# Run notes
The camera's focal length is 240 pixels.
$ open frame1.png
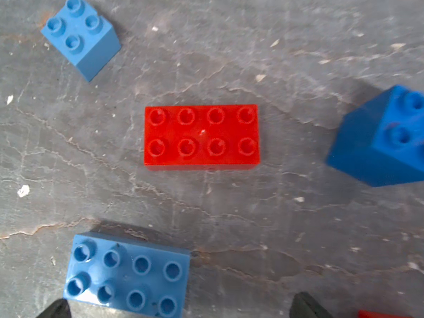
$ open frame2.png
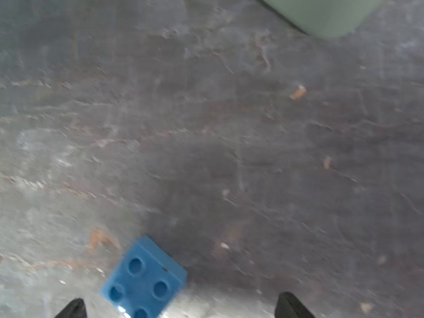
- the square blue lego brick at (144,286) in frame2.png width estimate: 3.2 cm.
